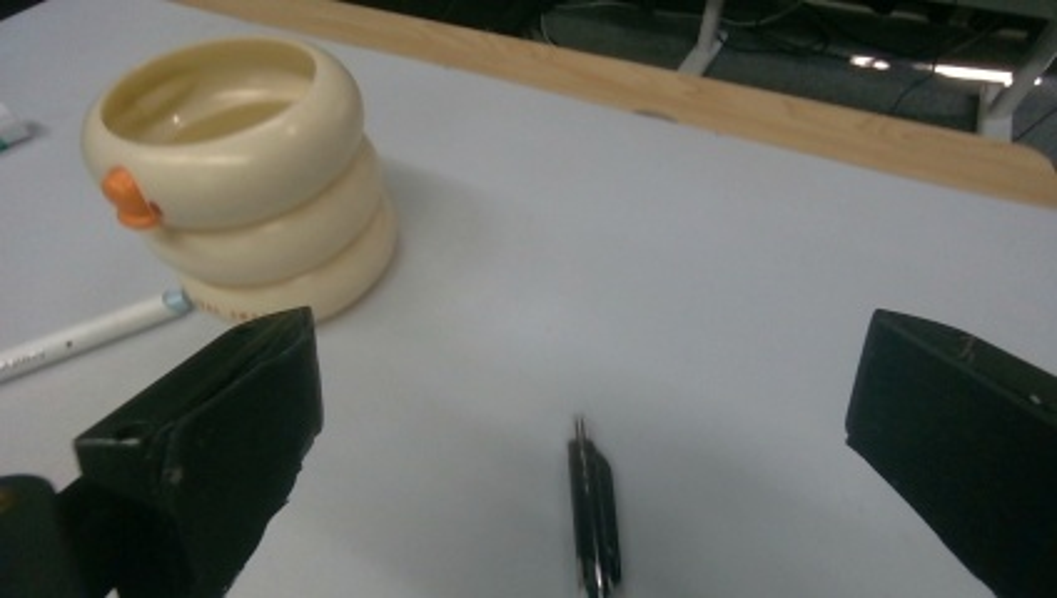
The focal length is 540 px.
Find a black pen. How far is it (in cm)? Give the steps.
Pixel: (594, 512)
Edges: (574, 508), (614, 505)
Size in the image = sqrt((614 - 574)^2 + (508 - 505)^2) = 40 px
Real size ≈ 1.5 cm
Depth = focal length * real size / size in the image = 540 * 1.5 / 40 = 20.2 cm
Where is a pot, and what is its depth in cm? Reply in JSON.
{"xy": [238, 175], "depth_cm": 18.6}
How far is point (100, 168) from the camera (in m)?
0.19
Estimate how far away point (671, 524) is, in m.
0.20
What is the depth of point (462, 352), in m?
0.24
